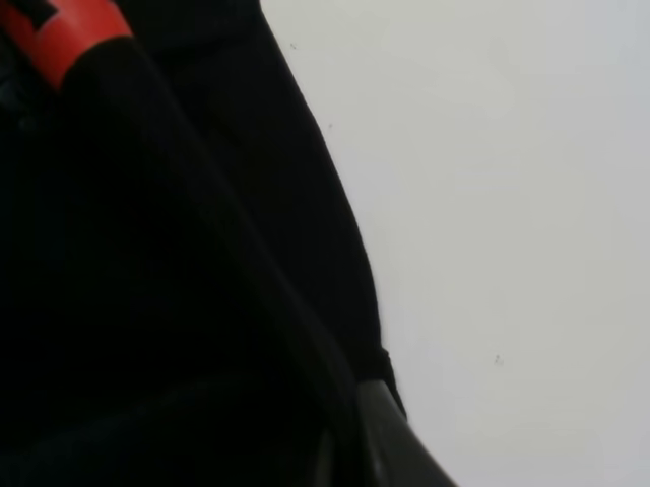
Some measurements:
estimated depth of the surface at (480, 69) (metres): 0.218
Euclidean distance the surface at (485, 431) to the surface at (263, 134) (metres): 0.122
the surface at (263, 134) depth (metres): 0.185
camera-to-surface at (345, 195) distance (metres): 0.194
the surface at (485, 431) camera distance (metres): 0.208
